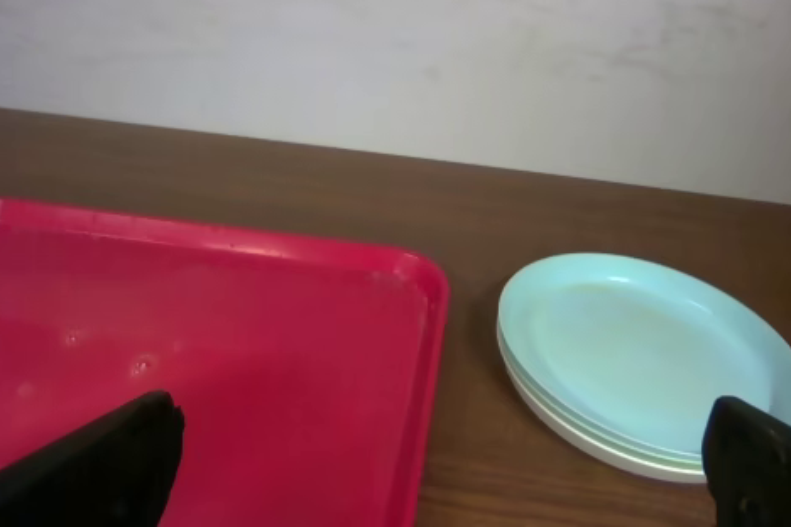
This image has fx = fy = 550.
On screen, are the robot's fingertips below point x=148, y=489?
No.

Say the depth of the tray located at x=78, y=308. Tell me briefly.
I'd estimate 35.8 cm.

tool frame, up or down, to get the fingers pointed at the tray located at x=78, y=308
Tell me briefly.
It's down.

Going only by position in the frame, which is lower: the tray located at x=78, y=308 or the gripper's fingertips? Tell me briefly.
In the frame, the gripper's fingertips appear lower than the tray located at x=78, y=308.

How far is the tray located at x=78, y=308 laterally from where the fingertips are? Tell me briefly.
Best guess: 23.9 cm to the left.

